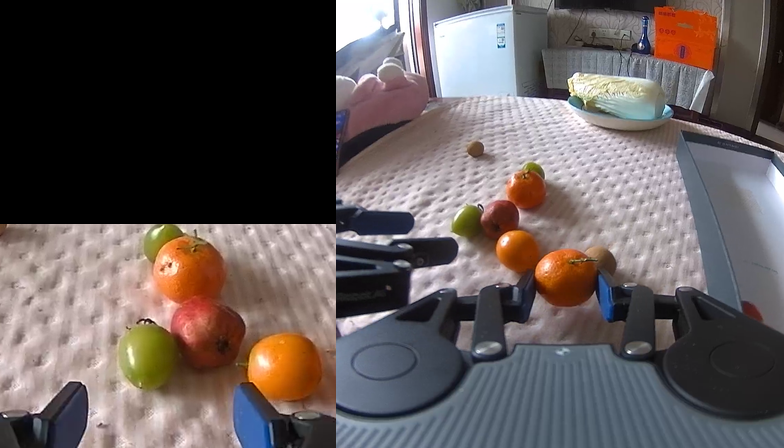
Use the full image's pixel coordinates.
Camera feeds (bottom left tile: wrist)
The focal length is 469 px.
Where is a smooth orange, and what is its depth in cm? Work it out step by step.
Location: (284, 365)
Endpoints: (284, 332), (284, 401)
Span in the image = 401 - 332 = 69 px
Actual span ≈ 3.1 cm
Distance from the camera = focal length · actual span / span in the image = 469 · 3.1 / 69 = 21.1 cm
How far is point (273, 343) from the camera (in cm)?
20.4
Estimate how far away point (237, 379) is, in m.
0.218
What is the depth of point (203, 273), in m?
0.246
